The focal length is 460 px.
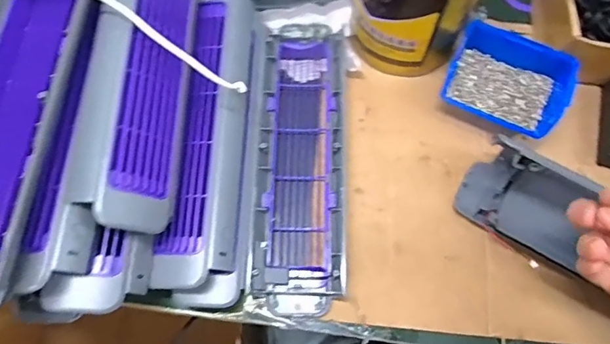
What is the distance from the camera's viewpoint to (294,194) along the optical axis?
1.417 feet

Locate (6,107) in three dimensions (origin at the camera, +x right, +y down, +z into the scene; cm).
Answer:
(-23.8, -5.2, 36.4)

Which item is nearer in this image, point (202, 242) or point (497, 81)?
point (202, 242)

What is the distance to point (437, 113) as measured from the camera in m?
0.463

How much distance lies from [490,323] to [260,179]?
0.788 feet

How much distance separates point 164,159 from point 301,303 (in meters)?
0.170

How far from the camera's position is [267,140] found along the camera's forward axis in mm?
439

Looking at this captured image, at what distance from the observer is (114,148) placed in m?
0.338

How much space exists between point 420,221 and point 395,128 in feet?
0.314

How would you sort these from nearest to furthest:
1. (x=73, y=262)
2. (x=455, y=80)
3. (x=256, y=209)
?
(x=73, y=262) < (x=256, y=209) < (x=455, y=80)

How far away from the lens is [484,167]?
43.8cm

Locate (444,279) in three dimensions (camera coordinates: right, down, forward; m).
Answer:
(0.126, 0.098, 0.414)

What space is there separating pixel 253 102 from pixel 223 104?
32mm

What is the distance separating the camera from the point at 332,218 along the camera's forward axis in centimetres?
41.1

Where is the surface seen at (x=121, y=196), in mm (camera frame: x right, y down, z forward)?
(-134, 18, 332)

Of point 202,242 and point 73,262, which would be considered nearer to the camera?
point 73,262

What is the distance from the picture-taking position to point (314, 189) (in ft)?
1.415

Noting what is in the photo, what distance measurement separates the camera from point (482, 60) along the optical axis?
0.465 metres

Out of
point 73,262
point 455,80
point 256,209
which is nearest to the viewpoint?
point 73,262

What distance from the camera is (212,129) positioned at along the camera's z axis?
40.5cm

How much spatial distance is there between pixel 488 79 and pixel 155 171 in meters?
0.334

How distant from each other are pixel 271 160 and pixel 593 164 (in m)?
0.313
